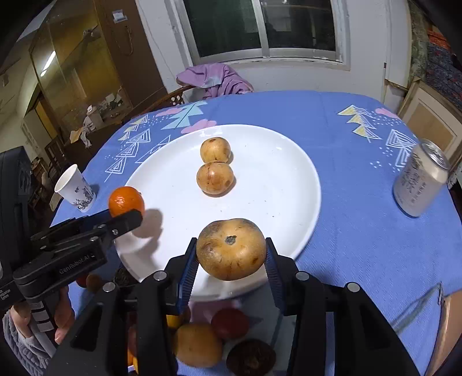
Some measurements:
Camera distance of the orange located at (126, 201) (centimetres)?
about 15.8 centimetres
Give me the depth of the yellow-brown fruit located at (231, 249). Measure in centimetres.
about 9.6 centimetres
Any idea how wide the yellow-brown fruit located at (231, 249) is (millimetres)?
about 41 millimetres
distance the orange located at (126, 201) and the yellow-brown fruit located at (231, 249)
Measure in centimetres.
about 12.6 centimetres
